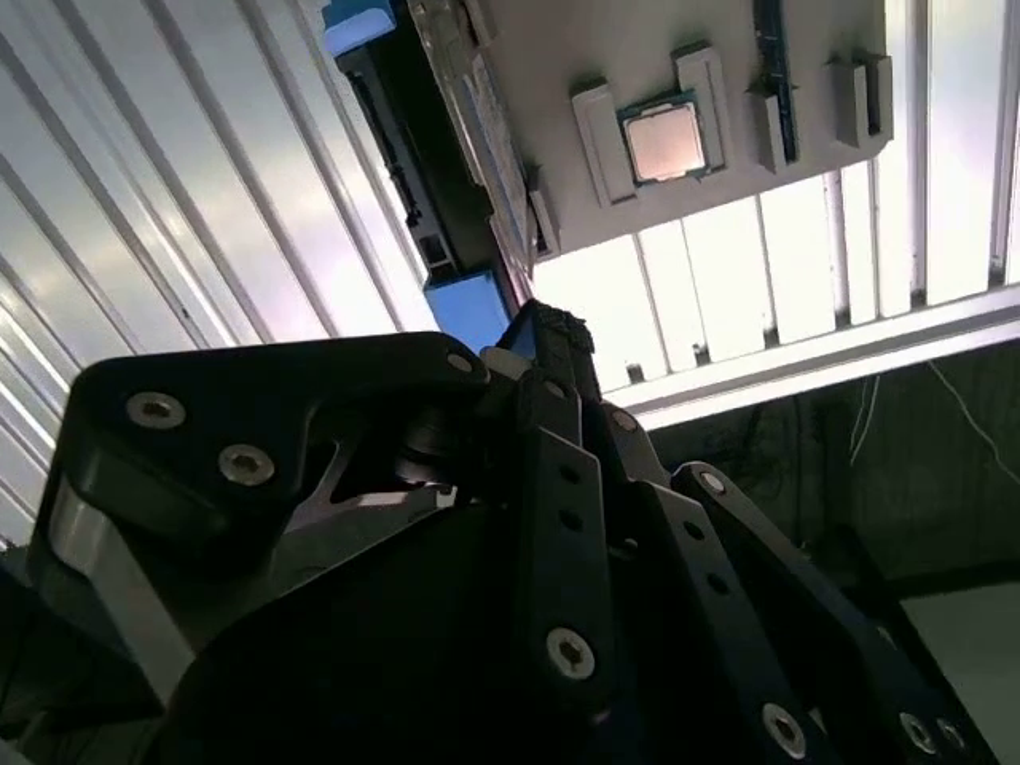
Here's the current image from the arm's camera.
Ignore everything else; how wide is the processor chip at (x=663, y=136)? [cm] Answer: 3 cm
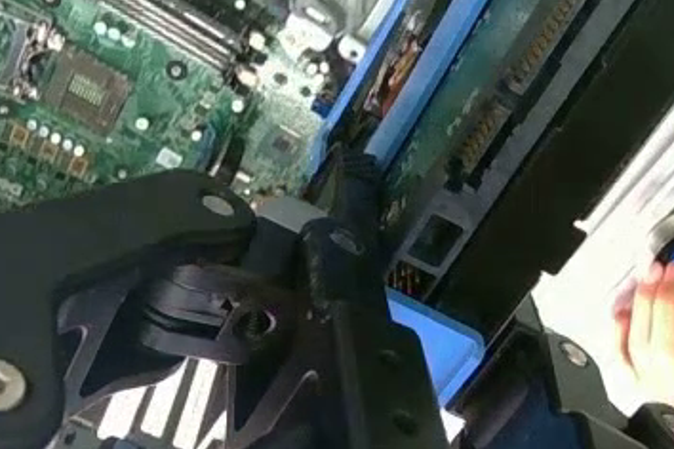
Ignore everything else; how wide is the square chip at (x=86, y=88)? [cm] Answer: 4 cm
